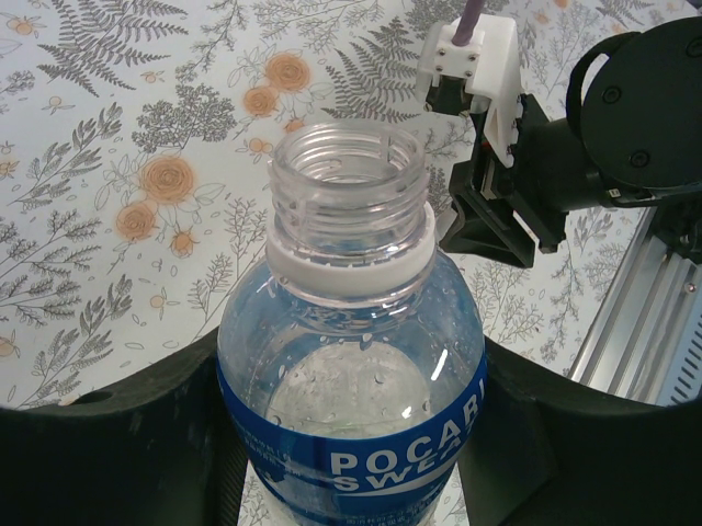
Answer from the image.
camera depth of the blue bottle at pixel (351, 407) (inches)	3.3
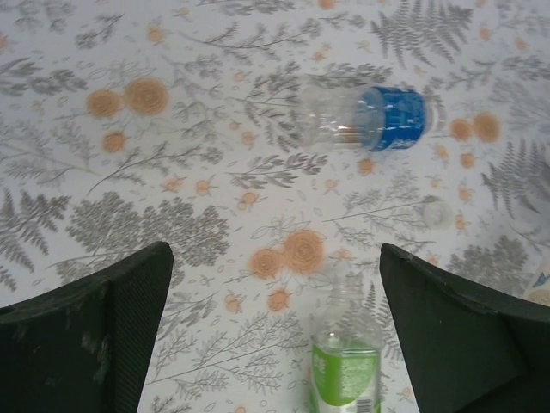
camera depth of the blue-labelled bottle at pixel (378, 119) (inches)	12.9
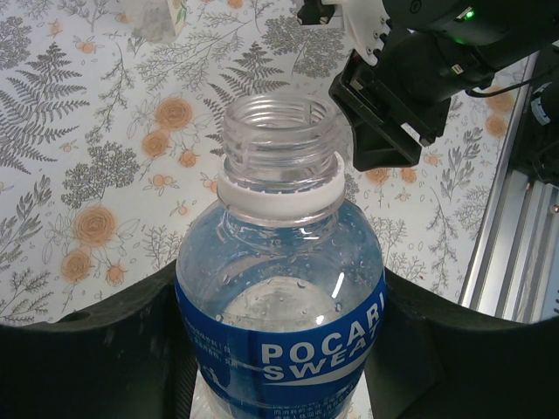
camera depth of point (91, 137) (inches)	14.4
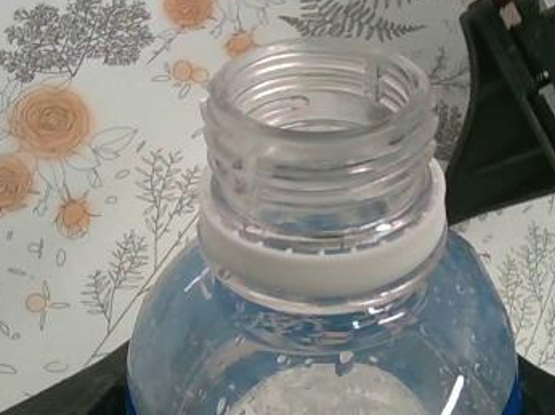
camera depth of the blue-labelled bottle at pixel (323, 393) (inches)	3.7
